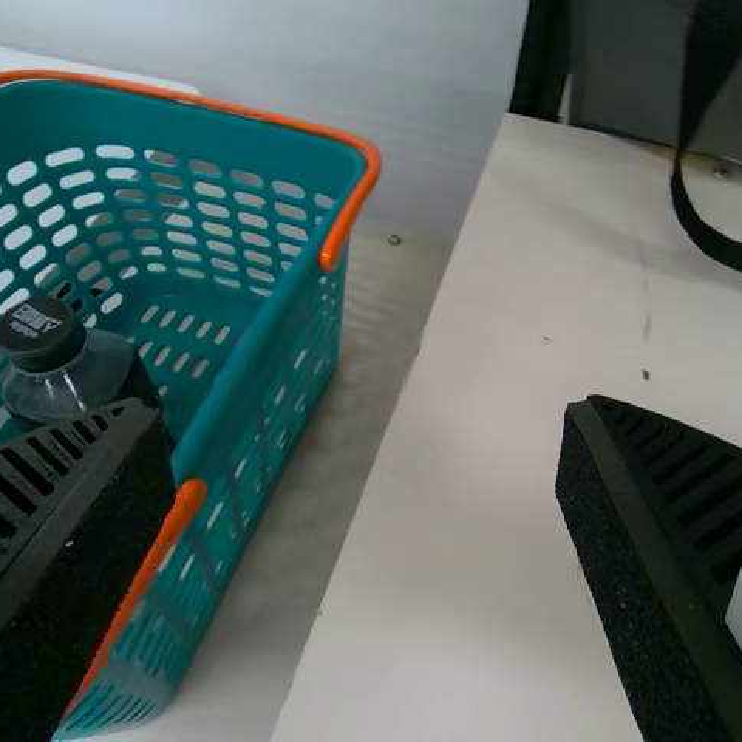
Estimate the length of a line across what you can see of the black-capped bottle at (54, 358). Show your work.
True size ≈ 6.6 cm
Edges: (11, 365), (134, 348)
Size in the image = √((134 − 11)² + (365 − 348)²) = 124 px
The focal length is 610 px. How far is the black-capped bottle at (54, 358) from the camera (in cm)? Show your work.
Distance from the camera = focal length × true size / size in the image = 610 × 6.6 / 124 = 32.5 cm
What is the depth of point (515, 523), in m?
0.289
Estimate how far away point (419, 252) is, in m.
0.591
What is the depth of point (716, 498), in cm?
8.7
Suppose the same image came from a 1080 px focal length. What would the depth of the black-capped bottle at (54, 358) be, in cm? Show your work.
Distance from the camera = focal length × true size / size in the image = 1080 × 6.6 / 124 = 57.5 cm
